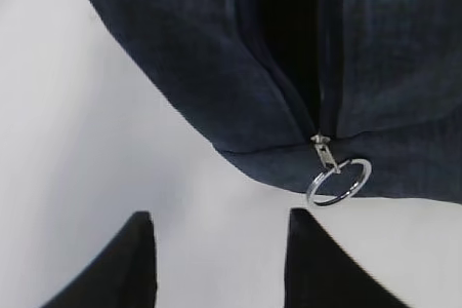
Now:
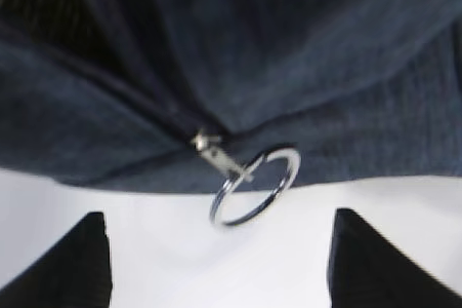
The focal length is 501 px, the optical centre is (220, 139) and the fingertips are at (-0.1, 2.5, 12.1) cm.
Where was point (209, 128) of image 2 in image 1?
[325, 131]
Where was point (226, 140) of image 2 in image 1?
[332, 141]
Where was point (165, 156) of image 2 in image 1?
[291, 146]
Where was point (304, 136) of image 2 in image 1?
[379, 151]
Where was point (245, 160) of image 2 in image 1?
[338, 159]
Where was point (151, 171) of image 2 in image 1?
[278, 154]
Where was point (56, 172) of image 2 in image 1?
[227, 141]
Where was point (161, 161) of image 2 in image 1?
[287, 149]
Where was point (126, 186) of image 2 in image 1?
[258, 163]
